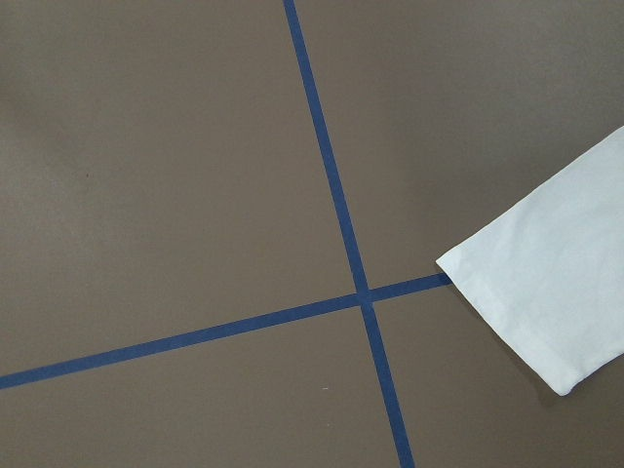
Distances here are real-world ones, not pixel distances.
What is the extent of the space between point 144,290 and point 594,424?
0.353 meters

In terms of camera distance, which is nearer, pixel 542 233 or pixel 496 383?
pixel 496 383

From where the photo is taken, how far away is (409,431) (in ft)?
1.083

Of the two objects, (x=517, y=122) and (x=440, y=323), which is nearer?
(x=440, y=323)

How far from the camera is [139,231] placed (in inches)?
14.99

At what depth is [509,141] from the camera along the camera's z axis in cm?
38.1

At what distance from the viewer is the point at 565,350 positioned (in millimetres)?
335

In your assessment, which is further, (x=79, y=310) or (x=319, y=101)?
(x=319, y=101)

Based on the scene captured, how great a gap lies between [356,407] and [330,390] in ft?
0.074

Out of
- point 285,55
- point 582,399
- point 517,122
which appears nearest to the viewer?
point 582,399

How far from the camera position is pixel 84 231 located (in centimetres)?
38.4

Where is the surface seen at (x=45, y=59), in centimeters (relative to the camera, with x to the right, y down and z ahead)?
(-25.4, -16.8, 42.9)

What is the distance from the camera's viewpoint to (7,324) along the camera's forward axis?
0.368 metres

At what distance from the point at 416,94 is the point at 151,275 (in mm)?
274

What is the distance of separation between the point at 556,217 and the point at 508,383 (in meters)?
0.136

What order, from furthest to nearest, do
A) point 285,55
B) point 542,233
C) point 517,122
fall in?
1. point 285,55
2. point 517,122
3. point 542,233

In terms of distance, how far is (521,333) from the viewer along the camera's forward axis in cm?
34.1

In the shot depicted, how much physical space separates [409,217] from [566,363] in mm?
157

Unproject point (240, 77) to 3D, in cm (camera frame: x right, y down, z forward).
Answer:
(-6.5, -14.4, 41.1)

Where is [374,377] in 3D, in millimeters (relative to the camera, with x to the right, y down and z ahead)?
(47, 106, 341)

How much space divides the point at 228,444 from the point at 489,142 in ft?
1.042

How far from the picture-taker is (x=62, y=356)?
35.9 centimetres

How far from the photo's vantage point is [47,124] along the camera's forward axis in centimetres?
41.1
